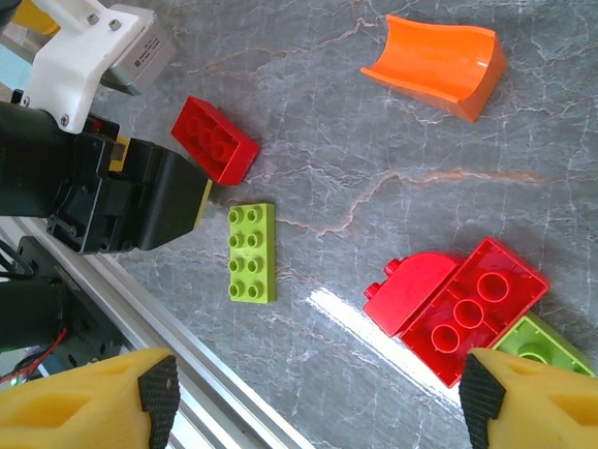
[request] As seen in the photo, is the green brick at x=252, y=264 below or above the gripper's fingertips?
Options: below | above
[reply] above
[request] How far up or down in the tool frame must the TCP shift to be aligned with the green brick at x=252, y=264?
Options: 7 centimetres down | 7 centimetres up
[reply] 7 centimetres down
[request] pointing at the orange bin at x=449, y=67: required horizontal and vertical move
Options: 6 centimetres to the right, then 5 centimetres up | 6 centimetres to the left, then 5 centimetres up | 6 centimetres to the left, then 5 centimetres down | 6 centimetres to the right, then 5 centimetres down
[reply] 6 centimetres to the right, then 5 centimetres up
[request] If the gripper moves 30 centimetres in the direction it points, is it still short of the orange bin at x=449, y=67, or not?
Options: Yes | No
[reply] No
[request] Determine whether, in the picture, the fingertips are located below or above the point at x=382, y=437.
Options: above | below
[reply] above
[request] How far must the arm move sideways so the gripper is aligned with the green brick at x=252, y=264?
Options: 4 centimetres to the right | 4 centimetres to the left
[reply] 4 centimetres to the left
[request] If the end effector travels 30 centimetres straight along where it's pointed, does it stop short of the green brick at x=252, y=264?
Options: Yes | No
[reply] No
